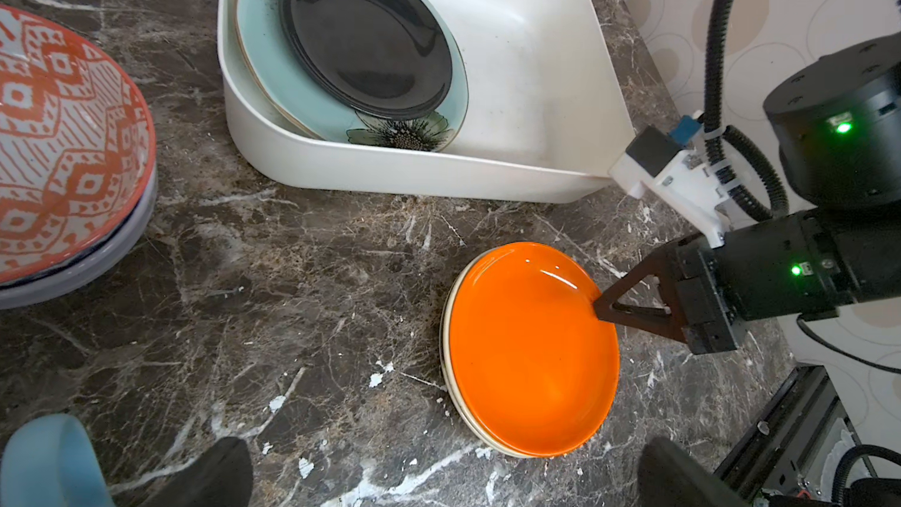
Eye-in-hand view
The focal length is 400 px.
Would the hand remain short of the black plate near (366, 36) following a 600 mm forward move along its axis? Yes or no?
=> no
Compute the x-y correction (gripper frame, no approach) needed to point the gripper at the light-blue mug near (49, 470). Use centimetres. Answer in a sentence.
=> Aligning the claw with the light-blue mug near (49, 470) in the end effector's frame takes 12 cm to the left and 3 cm down.
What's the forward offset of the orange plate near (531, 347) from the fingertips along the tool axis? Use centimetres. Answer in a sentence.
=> Ignoring sideways offset, the orange plate near (531, 347) is ahead of the fingertips along the gripper's axis by 19 cm.
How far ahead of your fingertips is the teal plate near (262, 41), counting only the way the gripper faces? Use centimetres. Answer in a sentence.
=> Only counting the approach direction, the teal plate near (262, 41) is forward of the fingertip plane by 25 cm.
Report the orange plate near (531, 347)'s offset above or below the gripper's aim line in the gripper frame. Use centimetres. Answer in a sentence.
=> In the gripper's own frame, the vertical correction needed to align with the orange plate near (531, 347) is 14 cm down.
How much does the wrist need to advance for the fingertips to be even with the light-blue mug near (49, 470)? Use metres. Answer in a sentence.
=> Along the tool axis, the light-blue mug near (49, 470) sits beyond the tool tip by 0.02 m.
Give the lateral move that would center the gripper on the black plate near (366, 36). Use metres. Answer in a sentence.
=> Measured sideways from the fingers, the position of the black plate near (366, 36) is 0.06 m to the left.
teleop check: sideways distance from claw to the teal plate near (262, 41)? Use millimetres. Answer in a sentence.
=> Lining my fingers up with the teal plate near (262, 41) takes a sideways move of 126 mm to the left.
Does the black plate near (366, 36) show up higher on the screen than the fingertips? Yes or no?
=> Yes.
